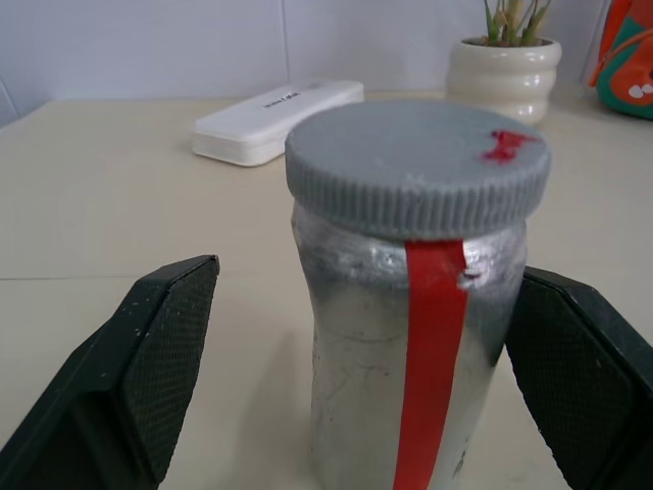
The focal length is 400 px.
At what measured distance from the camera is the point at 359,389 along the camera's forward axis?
78mm

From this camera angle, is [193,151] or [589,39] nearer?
[193,151]

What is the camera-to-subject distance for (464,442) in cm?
9.0

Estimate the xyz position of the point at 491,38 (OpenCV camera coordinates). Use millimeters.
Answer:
(165, -207, 396)

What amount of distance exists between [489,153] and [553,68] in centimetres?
38.5

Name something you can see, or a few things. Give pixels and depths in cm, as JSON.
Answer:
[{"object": "white plant pot", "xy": [510, 77], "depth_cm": 37.3}, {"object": "round flat grey ribbed lid", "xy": [417, 164], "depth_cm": 6.1}, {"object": "small silvery-grey cylindrical jar", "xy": [408, 388], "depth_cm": 7.4}]

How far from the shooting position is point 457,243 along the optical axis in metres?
0.060

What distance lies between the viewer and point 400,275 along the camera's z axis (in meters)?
0.060

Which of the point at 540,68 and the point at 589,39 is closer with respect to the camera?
the point at 540,68

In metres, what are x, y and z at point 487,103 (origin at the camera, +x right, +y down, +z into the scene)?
(0.159, -0.140, 0.393)

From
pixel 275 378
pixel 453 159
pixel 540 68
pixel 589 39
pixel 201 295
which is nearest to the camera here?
pixel 453 159

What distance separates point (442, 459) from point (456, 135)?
6.9 cm

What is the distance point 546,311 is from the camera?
74mm

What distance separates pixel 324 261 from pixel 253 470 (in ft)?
0.284

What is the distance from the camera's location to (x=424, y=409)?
7.7 centimetres

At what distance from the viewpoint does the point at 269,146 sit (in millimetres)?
339

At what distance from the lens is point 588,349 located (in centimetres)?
6.4

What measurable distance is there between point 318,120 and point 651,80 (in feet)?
1.495
